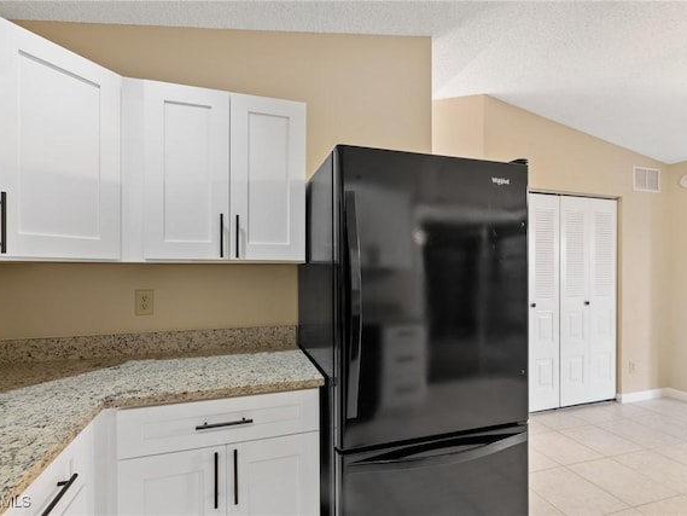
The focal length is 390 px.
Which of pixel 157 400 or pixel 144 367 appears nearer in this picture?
pixel 157 400

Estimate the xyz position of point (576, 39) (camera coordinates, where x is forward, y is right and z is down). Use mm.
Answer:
(2411, 1398, -1313)

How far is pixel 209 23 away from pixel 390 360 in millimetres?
1871

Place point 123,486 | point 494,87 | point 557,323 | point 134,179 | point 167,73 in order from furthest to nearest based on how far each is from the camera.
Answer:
point 557,323 > point 494,87 > point 167,73 > point 134,179 > point 123,486

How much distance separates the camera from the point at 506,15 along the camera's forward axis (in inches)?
85.1

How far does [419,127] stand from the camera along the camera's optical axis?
2331 millimetres

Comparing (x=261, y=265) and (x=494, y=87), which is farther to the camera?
(x=494, y=87)

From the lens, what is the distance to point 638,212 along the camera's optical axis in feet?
13.7

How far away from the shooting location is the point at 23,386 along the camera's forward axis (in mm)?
1412

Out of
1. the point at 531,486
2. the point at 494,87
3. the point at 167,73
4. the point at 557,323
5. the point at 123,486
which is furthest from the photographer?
the point at 557,323

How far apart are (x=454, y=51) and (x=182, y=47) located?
1622mm

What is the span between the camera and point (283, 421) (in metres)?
1.49

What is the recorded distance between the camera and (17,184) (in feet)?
4.34

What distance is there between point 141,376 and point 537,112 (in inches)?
149

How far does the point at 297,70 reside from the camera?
7.07ft

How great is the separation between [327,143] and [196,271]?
3.24 ft

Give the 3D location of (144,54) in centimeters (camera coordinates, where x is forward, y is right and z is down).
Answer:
(195, -100, -102)

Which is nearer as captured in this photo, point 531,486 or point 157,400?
point 157,400

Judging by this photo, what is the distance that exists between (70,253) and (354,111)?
156cm

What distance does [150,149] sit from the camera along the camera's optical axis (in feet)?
5.38

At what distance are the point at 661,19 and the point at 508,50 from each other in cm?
77

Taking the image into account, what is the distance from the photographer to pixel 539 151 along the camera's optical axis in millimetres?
3688

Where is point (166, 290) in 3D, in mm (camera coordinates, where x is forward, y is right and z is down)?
(1975, -899, 165)
